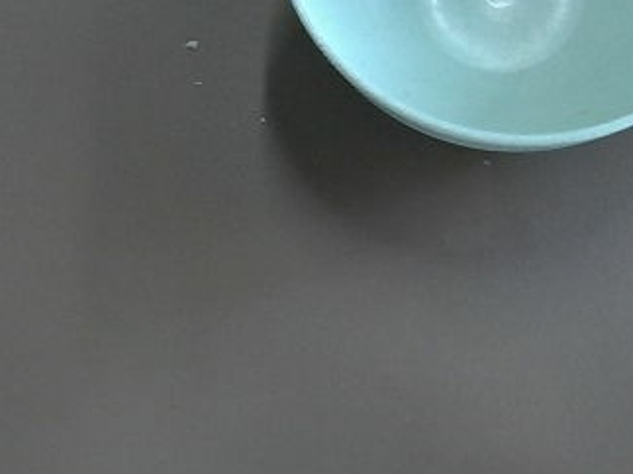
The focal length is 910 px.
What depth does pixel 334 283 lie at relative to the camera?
28.8cm

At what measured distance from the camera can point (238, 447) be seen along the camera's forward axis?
0.922 feet

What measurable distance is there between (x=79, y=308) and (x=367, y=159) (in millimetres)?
105

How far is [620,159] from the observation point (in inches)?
11.34

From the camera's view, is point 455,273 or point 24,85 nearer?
point 455,273

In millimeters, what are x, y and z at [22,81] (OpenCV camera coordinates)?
(-99, -52, 309)

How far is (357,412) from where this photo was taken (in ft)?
0.92

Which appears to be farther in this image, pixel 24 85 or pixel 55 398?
pixel 24 85

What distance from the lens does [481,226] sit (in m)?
0.29

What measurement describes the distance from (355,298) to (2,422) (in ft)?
0.39

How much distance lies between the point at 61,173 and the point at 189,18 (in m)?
0.07

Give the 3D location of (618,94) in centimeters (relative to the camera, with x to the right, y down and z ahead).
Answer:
(8.5, -4.0, 25.3)

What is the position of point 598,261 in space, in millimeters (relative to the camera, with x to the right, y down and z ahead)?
(89, 8, 283)

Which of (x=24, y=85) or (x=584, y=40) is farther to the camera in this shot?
(x=24, y=85)

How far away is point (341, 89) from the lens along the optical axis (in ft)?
0.98

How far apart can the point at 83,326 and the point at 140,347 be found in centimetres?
2.0

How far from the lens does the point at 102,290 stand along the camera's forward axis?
11.57 inches

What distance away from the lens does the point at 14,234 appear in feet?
0.98

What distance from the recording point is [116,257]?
29.6cm

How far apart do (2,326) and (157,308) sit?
0.166 ft

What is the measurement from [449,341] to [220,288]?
7.5 centimetres
